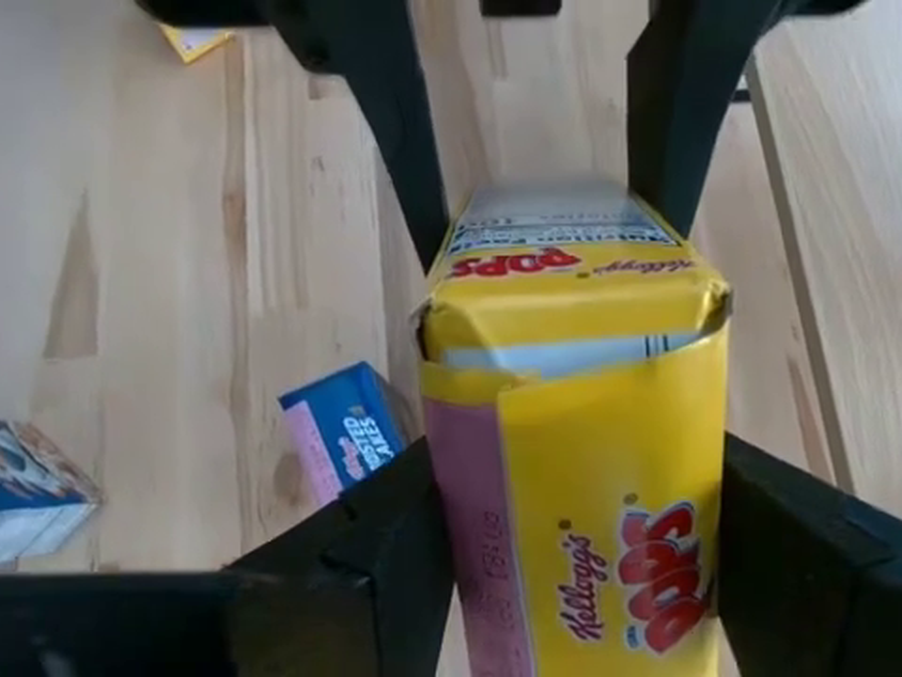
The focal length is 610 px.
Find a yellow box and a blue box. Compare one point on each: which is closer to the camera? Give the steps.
Yellow box: at (575, 316), depth ≈ 6.9 cm
Blue box: at (4, 497), depth ≈ 29.5 cm
Depths: 6.9 < 29.5
Closer: yellow box
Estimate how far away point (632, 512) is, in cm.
7.4
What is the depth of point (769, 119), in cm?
28.8
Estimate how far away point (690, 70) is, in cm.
12.2
